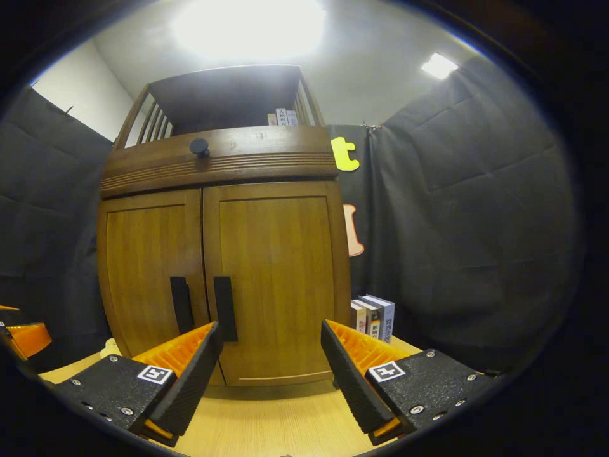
(1) Which is closer to where the photo was taken from, the point at (415,259) or the point at (304,280)?
Solution: The point at (304,280)
(2) Distance from the point at (415,259) to the point at (304,280)?
Solution: Approx. 27.4 inches
(3) Estimate how far from the lens the point at (211,296) is.
Solution: Approx. 12.9 inches
(4) Given 7.4 inches, is the point at (299,332) nearer the camera than that? Reply YES or NO.
Solution: NO
(5) Depth estimate for the point at (269,191), please.
Solution: Approx. 14.9 inches
(6) Compute the depth of the point at (398,308) in camera coordinates.
Solution: Approx. 33.8 inches
(7) Tell me the distance from the viewpoint to the point at (233,277).
Solution: Approx. 13.6 inches
